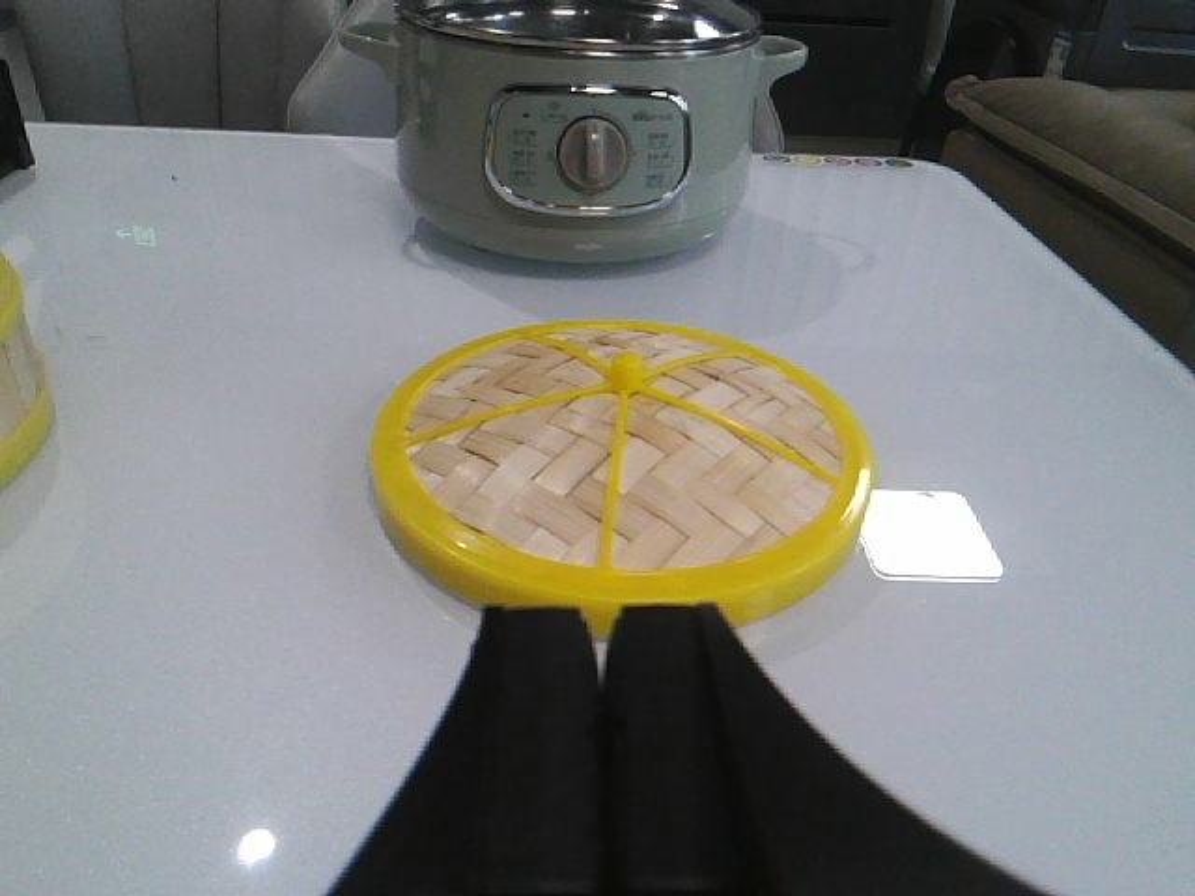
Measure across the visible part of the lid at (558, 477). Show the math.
True size ≈ 20.5 cm
Endpoints: (374, 477), (871, 477)
Apparent size = 871 - 374 = 497 px
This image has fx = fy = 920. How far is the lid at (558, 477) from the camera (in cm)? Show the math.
Depth = focal length × true size / apparent size = 920 × 20.5 / 497 = 37.9 cm
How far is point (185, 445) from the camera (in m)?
0.416
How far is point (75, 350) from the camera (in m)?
0.481
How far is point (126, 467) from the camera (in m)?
0.398
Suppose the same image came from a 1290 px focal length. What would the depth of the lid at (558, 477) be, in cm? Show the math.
Depth = focal length × true size / apparent size = 1290 × 20.5 / 497 = 53.2 cm
